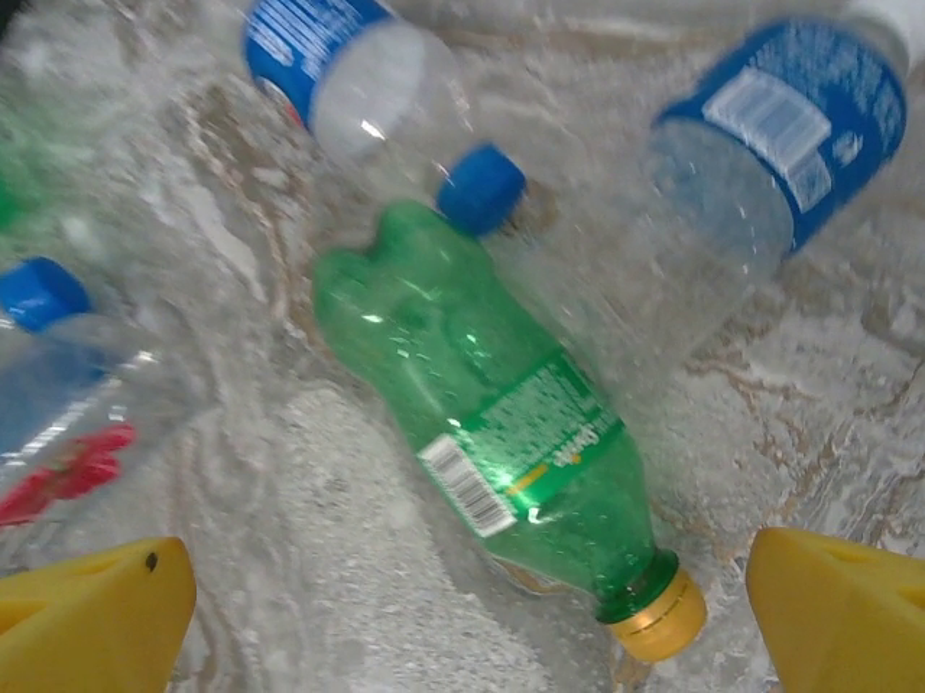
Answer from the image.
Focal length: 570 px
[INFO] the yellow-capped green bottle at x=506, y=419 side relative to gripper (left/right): right
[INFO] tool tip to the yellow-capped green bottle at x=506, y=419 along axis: 6.3 centimetres
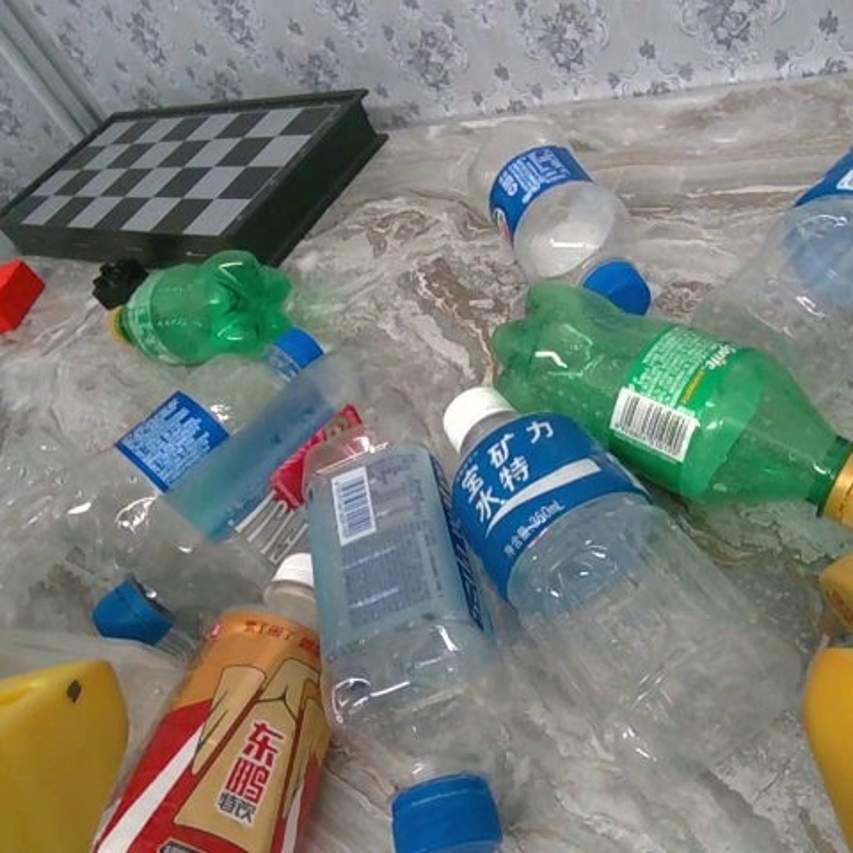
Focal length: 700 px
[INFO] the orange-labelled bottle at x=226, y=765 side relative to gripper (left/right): left
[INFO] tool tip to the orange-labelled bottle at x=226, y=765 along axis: 7.9 centimetres
